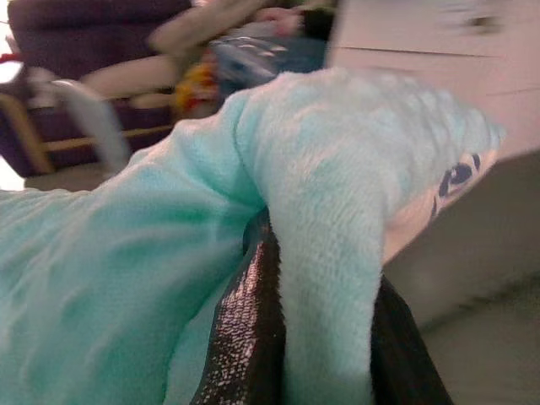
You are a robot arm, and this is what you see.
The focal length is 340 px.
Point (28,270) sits 11.5 cm from the camera.
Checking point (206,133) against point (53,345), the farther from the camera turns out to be point (206,133).
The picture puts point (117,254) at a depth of 9.7 cm.
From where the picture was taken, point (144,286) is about 9.1 cm away.
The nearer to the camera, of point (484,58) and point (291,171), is point (291,171).
